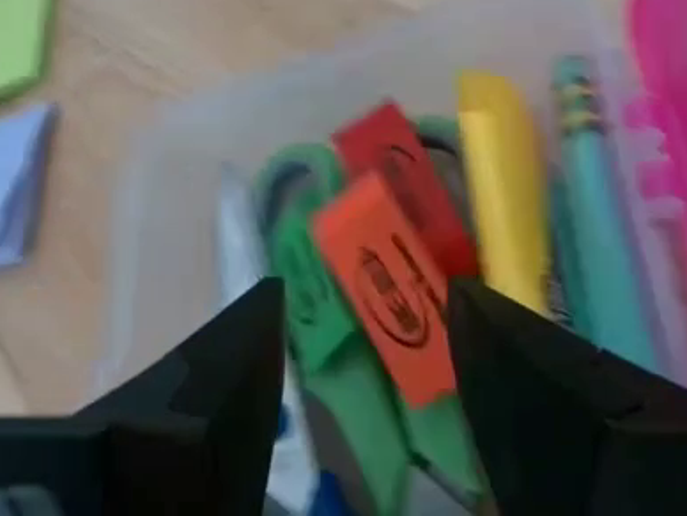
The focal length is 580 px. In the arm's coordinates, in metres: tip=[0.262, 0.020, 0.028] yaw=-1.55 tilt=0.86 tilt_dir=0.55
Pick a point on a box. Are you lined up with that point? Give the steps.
Box: pixel (183, 160)
Going straight down, the gripper lands at: (406, 312)
Offset right in the image ≈ -0.093 m
Offset up in the image ≈ 0.066 m
Image right, in the arm's axes = (cos(yaw), sin(yaw)) = (cos(-1.55), sin(-1.55)) = (0.021, -1.000)
Image up, in the arm's axes = (-sin(yaw), cos(yaw)) = (1.000, 0.021)
Move = offset right × image right + offset up × image up = -0.093 × (0.021, -1.000) + 0.066 × (1.000, 0.021) = (0.064, 0.094) m
Goal = tip + move = (0.262, 0.020) + (0.064, 0.094) = (0.326, 0.114) m
Distance to move = √(0.064² + 0.094²) = 0.114 m
Lined up (within 0.02 m)? 0.114 ≥ 0.02, so no
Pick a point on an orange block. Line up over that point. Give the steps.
Orange block: pixel (386, 289)
Going straight down, the gripper lands at: (406, 312)
Offset right in the image ≈ -0.004 m
Offset up in the image ≈ 0.005 m
Image right, in the arm's axes = (cos(yaw), sin(yaw)) = (cos(-1.55), sin(-1.55)) = (0.021, -1.000)
Image up, in the arm's axes = (-sin(yaw), cos(yaw)) = (1.000, 0.021)
Move = offset right × image right + offset up × image up = -0.004 × (0.021, -1.000) + 0.005 × (1.000, 0.021) = (0.005, 0.004) m
Goal = tip + move = (0.262, 0.020) + (0.005, 0.004) = (0.267, 0.024) m
Distance to move = √(0.005² + 0.004²) = 0.006 m
Already lined up (within 0.02 m)? 0.006 < 0.02, so yes
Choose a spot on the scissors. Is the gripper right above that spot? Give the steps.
Scissors: pixel (324, 171)
Going straight down, the gripper lands at: (406, 312)
Offset right in the image ≈ -0.026 m
Offset up in the image ≈ 0.043 m
Image right, in the arm's axes = (cos(yaw), sin(yaw)) = (cos(-1.55), sin(-1.55)) = (0.021, -1.000)
Image up, in the arm's axes = (-sin(yaw), cos(yaw)) = (1.000, 0.021)
Move = offset right × image right + offset up × image up = -0.026 × (0.021, -1.000) + 0.043 × (1.000, 0.021) = (0.042, 0.027) m
Goal = tip + move = (0.262, 0.020) + (0.042, 0.027) = (0.304, 0.047) m
Distance to move = √(0.042² + 0.027²) = 0.050 m
Lined up (within 0.02 m)? 0.050 ≥ 0.02, so no
